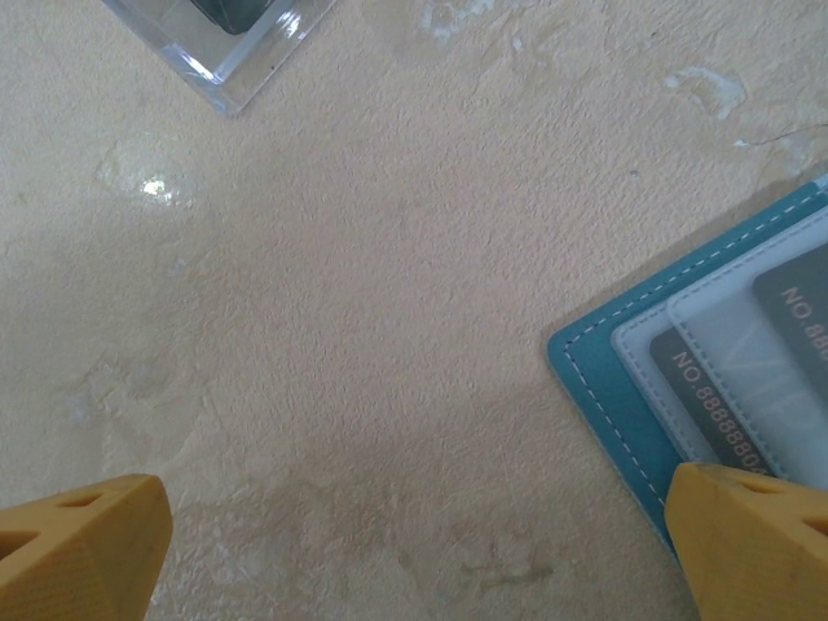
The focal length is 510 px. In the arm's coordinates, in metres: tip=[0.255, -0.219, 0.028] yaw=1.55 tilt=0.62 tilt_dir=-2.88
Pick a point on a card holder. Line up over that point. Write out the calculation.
Card holder: at (598, 375)
Going straight down, the gripper lands at: (425, 476)
Error right in the image ≈ 0.036 m
Error up in the image ≈ 0.022 m
Image right, in the arm's axes = (cos(yaw), sin(yaw)) = (cos(1.55), sin(1.55)) = (0.021, 1.000)
Image up, in the arm's axes = (-sin(yaw), cos(yaw)) = (-1.000, 0.021)
Move = error right * image right + error up * image up = 0.036 * (0.021, 1.000) + 0.022 * (-1.000, 0.021) = (-0.021, 0.036) m
New position = tip + move = (0.255, -0.219) + (-0.021, 0.036) = (0.234, -0.183) m
Length of the move = sqrt((-0.021)^2 + 0.036^2) = 0.042 m
Lined up to begin with (within 0.02 m)? 0.042 >= 0.02, so no
